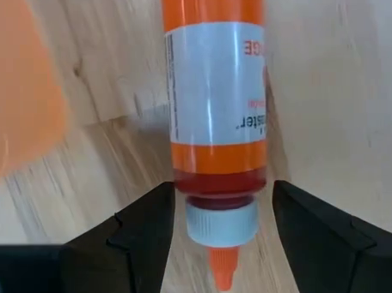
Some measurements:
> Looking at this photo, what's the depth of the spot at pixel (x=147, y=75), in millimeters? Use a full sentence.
The distance from the camera to the spot at pixel (x=147, y=75) is 118 mm.
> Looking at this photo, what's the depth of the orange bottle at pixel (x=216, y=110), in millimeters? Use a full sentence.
The z-distance from the camera to the orange bottle at pixel (x=216, y=110) is 89 mm.
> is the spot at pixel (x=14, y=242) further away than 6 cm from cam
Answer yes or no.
Yes.
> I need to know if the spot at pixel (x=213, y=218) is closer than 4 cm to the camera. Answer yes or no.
No.
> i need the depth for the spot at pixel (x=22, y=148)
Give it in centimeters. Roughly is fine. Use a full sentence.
The estimated depth of the spot at pixel (x=22, y=148) from the camera is 13 cm.
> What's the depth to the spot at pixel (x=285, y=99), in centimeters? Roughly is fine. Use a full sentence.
Measured from the camera, the spot at pixel (x=285, y=99) is 11 cm away.
